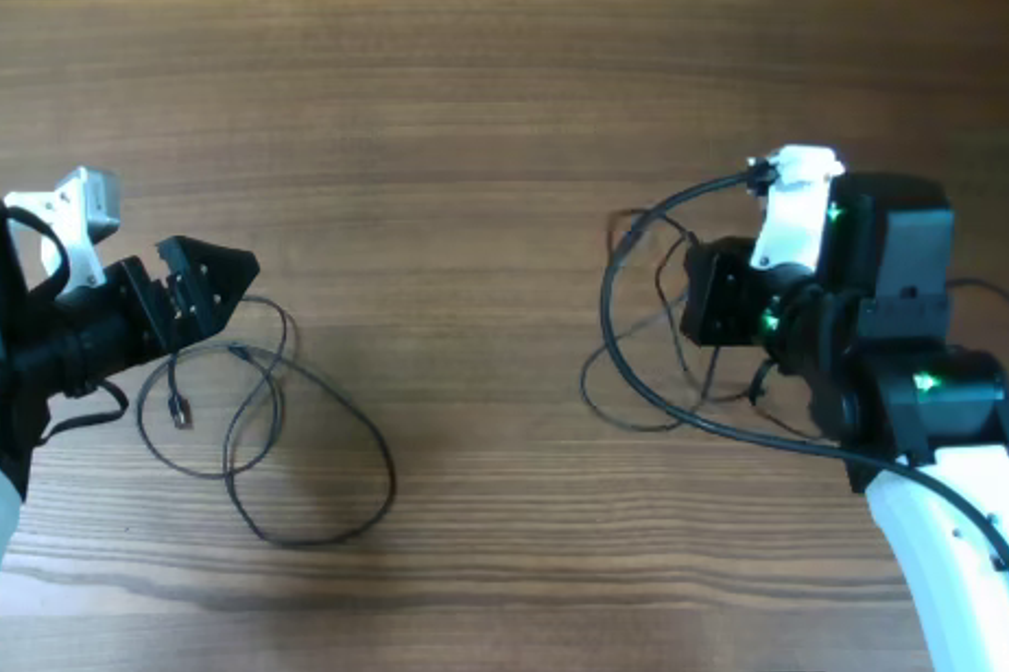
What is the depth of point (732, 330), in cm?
65.7
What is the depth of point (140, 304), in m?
0.62
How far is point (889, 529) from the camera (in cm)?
49.8
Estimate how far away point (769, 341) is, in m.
0.62
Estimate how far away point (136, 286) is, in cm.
62.1
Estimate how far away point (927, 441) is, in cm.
47.7
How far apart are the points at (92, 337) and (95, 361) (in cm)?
1.6
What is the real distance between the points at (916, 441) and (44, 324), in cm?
48.1
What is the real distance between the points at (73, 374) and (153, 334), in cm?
5.5
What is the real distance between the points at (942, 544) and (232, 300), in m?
0.43
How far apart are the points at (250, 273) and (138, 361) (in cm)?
9.7
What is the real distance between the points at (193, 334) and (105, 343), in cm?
5.4
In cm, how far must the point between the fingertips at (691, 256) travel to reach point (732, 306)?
10.2
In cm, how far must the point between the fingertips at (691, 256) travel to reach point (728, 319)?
10.3
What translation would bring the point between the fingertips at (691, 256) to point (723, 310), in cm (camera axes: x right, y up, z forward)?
-0.7, -4.7, -9.3
